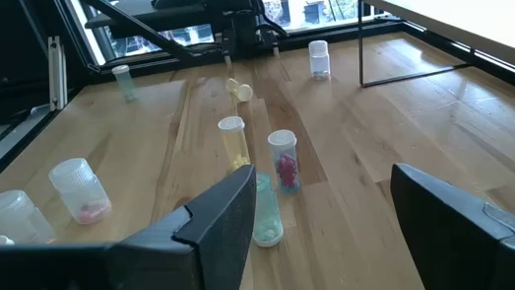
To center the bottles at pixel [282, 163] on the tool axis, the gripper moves 0.027 metres left and 0.090 metres down.
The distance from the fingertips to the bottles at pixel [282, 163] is 0.203 metres.
